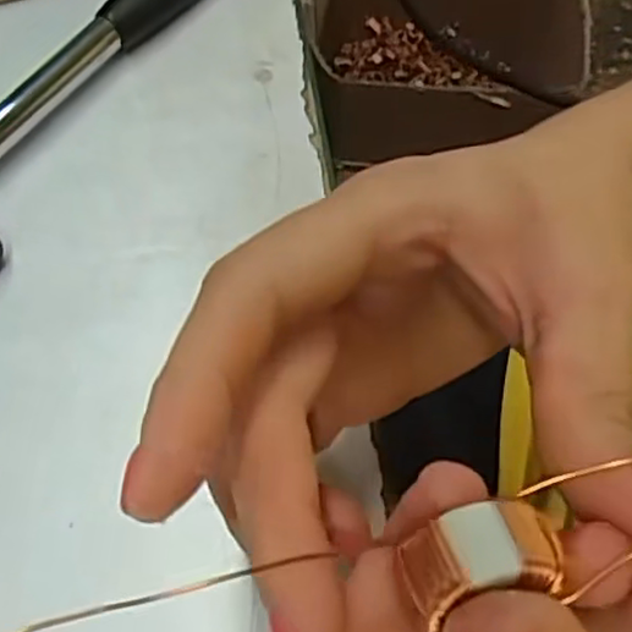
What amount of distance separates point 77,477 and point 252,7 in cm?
18.0

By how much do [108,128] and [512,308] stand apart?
0.543 ft

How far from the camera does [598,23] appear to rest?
123.1 centimetres

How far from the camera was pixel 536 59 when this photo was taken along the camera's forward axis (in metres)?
1.083

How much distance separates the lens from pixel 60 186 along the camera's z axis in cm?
25.7

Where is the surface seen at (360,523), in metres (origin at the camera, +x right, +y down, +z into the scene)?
(0.009, 0.043, 0.163)

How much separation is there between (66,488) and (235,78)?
0.499ft

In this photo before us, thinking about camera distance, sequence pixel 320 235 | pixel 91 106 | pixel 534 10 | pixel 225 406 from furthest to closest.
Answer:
1. pixel 534 10
2. pixel 91 106
3. pixel 320 235
4. pixel 225 406

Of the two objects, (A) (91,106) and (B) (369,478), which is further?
(A) (91,106)

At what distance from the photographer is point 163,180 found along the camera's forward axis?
260mm

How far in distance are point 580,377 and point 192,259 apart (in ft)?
0.454

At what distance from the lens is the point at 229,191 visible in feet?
0.848

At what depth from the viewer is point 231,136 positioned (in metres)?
0.266

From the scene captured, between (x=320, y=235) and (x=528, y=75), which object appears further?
(x=528, y=75)

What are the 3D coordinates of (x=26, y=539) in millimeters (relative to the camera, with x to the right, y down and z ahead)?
(-81, 63, 213)

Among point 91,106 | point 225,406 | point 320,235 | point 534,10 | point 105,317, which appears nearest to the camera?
point 225,406

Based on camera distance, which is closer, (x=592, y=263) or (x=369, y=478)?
(x=592, y=263)

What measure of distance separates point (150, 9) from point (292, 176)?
0.274 ft

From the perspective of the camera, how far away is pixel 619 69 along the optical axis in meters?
1.196

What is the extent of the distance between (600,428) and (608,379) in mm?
12

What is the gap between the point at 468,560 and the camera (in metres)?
0.117

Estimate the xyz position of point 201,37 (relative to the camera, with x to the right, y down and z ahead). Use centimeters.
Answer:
(-4.2, -10.1, 28.3)

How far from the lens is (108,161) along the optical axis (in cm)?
26.2
